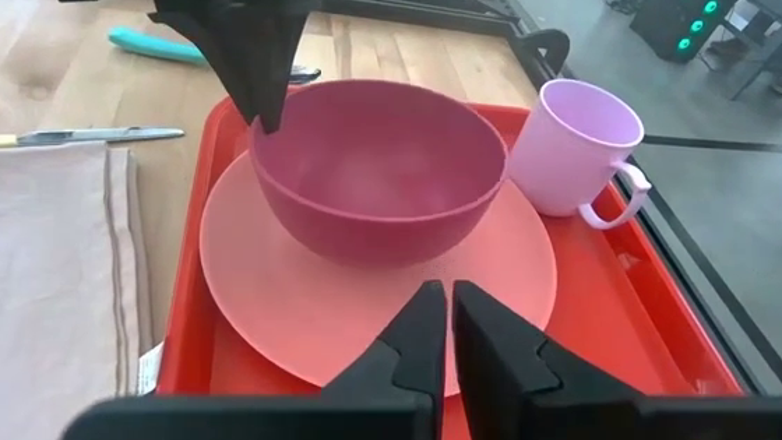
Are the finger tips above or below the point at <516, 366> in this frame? above
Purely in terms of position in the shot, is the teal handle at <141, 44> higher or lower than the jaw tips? higher
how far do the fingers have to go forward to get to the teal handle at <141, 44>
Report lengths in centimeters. approx. 35.5 cm
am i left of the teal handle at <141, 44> nope
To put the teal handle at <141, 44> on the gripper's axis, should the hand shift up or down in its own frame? up
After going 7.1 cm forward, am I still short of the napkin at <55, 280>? yep
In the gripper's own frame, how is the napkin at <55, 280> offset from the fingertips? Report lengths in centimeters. 21.5 cm to the left, 6.2 cm down, 13.7 cm forward
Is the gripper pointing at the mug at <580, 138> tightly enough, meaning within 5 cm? nope
